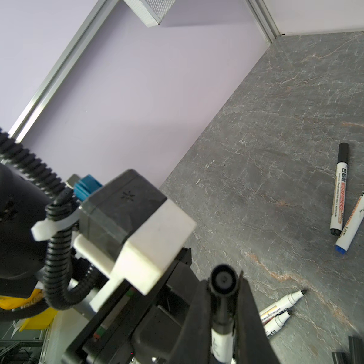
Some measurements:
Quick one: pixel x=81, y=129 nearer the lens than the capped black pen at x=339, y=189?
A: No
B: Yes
A
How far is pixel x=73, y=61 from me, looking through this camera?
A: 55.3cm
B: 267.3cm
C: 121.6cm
A
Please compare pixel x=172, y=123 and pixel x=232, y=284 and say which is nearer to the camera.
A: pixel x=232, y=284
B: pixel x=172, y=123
A
